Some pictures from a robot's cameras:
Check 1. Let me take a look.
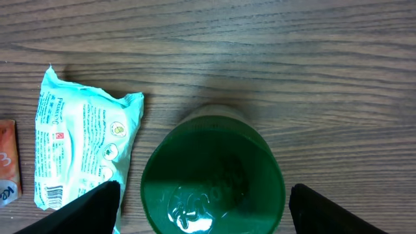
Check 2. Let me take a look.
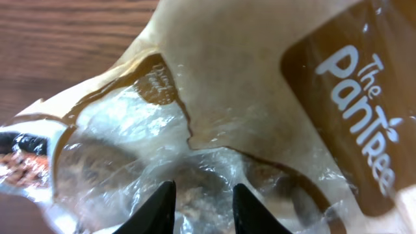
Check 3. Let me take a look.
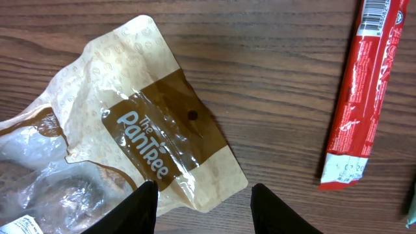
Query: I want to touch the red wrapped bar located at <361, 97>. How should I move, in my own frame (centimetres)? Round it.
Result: right: 11 centimetres; up: 2 centimetres; forward: 6 centimetres
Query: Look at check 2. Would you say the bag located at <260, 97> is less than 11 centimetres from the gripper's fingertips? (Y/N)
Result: Y
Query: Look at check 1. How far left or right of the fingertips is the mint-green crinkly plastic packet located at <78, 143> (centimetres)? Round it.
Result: left: 10 centimetres
